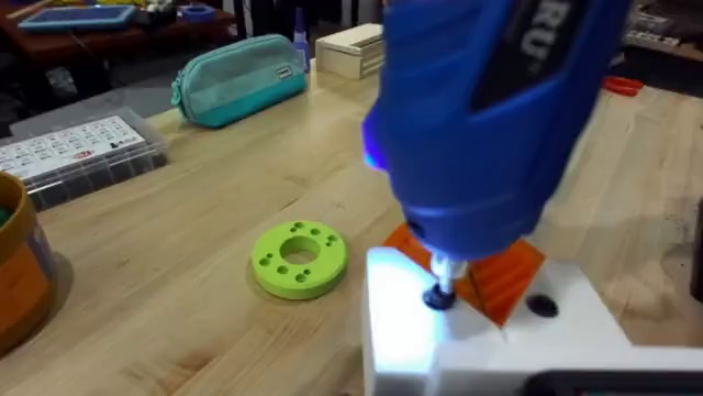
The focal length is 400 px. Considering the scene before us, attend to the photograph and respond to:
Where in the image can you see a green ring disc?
(299,259)

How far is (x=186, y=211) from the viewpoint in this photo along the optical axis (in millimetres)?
450

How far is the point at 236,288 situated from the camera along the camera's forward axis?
0.36 m

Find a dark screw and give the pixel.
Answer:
[441, 297]

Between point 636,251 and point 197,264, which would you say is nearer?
point 197,264

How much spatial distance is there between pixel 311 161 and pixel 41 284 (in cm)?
32.1

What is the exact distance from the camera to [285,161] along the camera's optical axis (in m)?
0.54

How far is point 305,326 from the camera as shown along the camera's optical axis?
0.34m

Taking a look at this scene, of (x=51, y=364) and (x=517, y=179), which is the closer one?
(x=517, y=179)

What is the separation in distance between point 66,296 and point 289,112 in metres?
0.41

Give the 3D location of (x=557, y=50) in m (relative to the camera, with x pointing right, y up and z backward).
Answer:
(0.046, 0.033, -0.087)

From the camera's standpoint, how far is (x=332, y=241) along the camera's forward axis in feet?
1.30

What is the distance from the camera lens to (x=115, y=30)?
52.43 inches

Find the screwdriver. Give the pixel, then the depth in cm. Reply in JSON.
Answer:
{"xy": [495, 121], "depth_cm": 9.4}

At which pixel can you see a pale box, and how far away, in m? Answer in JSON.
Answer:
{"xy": [352, 50], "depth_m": 0.757}

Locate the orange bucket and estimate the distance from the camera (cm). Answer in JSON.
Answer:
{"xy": [17, 274], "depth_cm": 28.8}

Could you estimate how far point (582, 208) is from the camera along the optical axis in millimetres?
477

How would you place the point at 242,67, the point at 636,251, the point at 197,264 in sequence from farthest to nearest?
the point at 242,67 > the point at 636,251 > the point at 197,264

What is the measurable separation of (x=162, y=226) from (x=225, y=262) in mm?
96

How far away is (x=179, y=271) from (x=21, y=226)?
12.8 cm

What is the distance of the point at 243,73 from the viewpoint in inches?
24.52

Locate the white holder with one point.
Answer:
(401, 329)

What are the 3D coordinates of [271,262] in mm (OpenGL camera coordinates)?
(-70, -55, -365)
